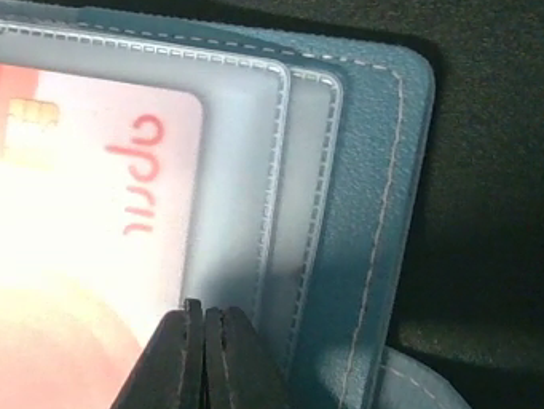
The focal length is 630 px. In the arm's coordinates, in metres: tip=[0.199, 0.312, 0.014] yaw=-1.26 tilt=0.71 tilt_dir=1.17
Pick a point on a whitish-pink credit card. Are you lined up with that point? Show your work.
Whitish-pink credit card: at (37, 186)
Going straight down, the gripper lands at: (234, 327)
Offset right in the picture ~ -0.026 m
Offset up in the picture ~ 0.023 m
Picture right, in the arm's axes = (cos(yaw), sin(yaw)) = (cos(-1.26), sin(-1.26)) = (0.306, -0.952)
Picture up, in the arm's axes = (-sin(yaw), cos(yaw)) = (0.952, 0.306)
Move = offset right * picture right + offset up * picture up = -0.026 * (0.306, -0.952) + 0.023 * (0.952, 0.306) = (0.014, 0.032) m
Target = tip + move = (0.199, 0.312) + (0.014, 0.032) = (0.213, 0.344) m
Length of the move = sqrt(0.014**2 + 0.032**2) = 0.035 m
Lined up (within 0.02 m)? 0.035 >= 0.02, so no
